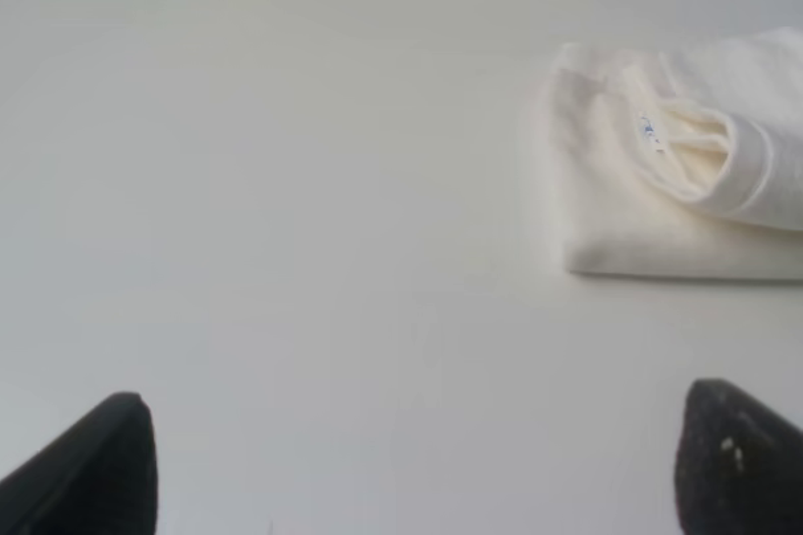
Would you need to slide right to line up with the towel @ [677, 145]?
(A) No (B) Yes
B
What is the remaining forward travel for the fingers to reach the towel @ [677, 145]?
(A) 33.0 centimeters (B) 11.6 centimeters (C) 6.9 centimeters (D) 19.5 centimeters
A
